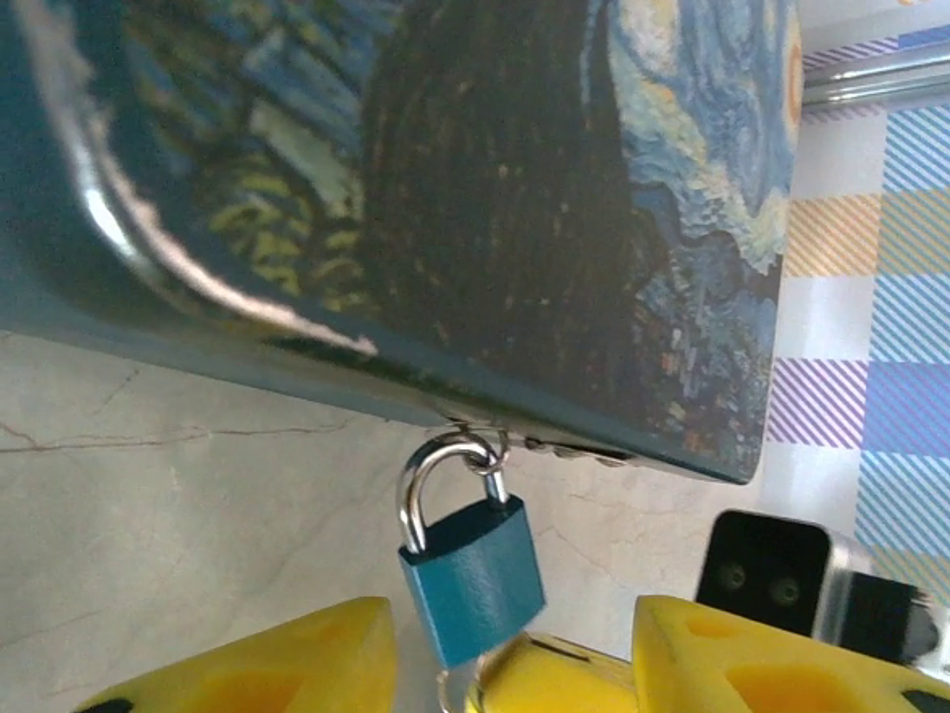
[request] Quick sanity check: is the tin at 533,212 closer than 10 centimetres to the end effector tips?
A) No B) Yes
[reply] B) Yes
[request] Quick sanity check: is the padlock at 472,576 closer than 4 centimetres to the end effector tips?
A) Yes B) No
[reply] A) Yes
